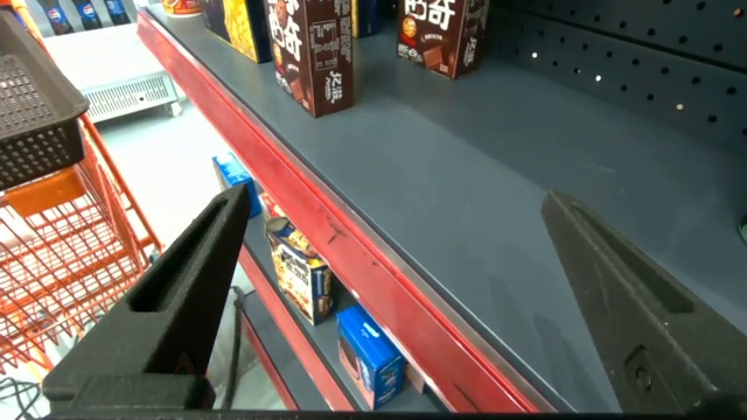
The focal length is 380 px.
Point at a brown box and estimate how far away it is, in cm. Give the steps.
Location: (441, 23)
Opposite edges: (398, 39), (483, 39)
Size in the image = 483 - 398 = 85 px
Real size: about 9.7 cm
Distance = focal length * real size / size in the image = 380 * 9.7 / 85 = 43.4 cm
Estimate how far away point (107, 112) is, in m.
1.710
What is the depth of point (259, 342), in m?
0.987
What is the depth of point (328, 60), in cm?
33.1
